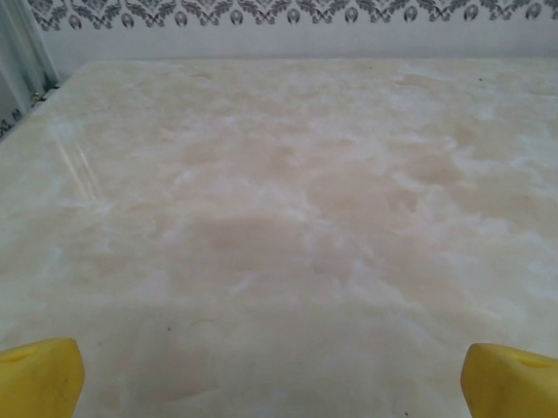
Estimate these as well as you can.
1. Which sits in front relative to the camera, the spot at (400,95) or the spot at (277,310)?
1: the spot at (400,95)
2: the spot at (277,310)
2
2. Which sits in front relative to the camera, the spot at (172,116) or the spot at (17,230)?
1: the spot at (172,116)
2: the spot at (17,230)
2
3. Which sits in front relative to the camera, the spot at (373,290) or the spot at (295,169)?
1: the spot at (373,290)
2: the spot at (295,169)
1
